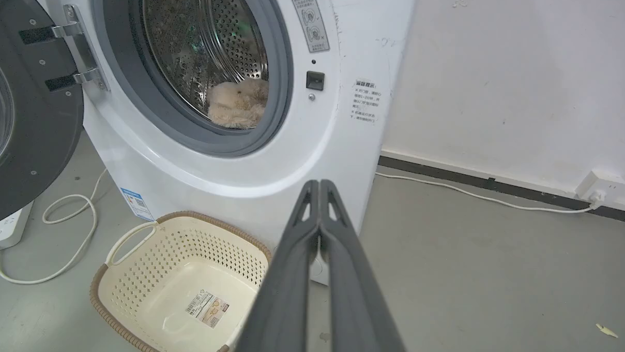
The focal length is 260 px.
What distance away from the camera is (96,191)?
881mm

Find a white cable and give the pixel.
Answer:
(92,226)

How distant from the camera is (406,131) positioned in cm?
87.3

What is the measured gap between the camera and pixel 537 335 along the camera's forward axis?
1.780 feet

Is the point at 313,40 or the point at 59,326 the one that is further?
the point at 59,326

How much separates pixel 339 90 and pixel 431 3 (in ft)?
1.86

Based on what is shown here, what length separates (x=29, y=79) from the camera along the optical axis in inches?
15.63

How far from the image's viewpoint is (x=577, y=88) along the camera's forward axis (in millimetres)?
647

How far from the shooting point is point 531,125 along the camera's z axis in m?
0.73

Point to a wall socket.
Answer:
(600, 182)

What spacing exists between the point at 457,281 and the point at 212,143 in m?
0.68

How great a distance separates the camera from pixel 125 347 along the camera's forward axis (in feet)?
1.65

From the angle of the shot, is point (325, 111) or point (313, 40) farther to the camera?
point (325, 111)

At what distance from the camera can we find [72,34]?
0.42 meters

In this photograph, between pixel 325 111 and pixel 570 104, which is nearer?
pixel 325 111

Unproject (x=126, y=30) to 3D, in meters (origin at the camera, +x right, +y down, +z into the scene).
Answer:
(-0.328, -0.256, 0.456)

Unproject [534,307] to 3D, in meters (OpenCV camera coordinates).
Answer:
(0.556, 0.327, 0.594)

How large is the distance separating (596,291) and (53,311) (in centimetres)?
138.1

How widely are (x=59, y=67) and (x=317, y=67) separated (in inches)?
17.25
